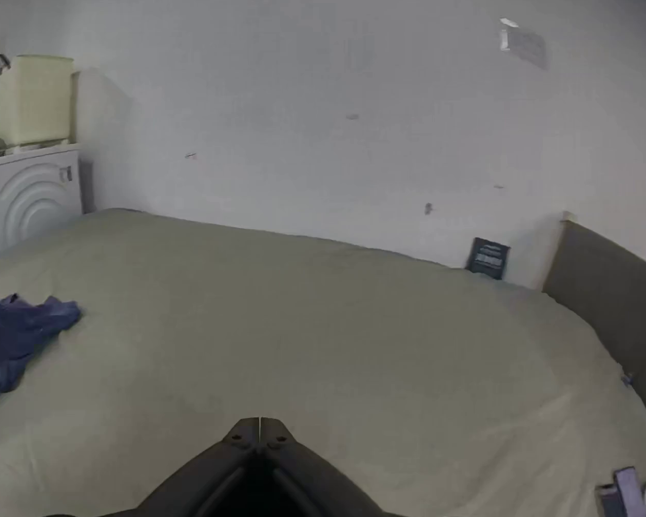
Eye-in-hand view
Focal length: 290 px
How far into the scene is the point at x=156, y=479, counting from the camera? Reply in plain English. The point at x=156, y=479 sits 0.198 meters from the camera.
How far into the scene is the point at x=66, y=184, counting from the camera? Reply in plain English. The point at x=66, y=184 sits 0.952 meters from the camera.
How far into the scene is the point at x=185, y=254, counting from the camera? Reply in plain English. The point at x=185, y=254 sits 0.732 meters from the camera.
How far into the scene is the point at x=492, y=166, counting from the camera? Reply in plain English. The point at x=492, y=166 sits 0.984 meters from the camera.
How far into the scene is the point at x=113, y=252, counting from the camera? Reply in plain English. The point at x=113, y=252 sits 0.677 meters from the camera.
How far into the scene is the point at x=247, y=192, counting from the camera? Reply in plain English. The point at x=247, y=192 sits 1.120 meters from the camera.
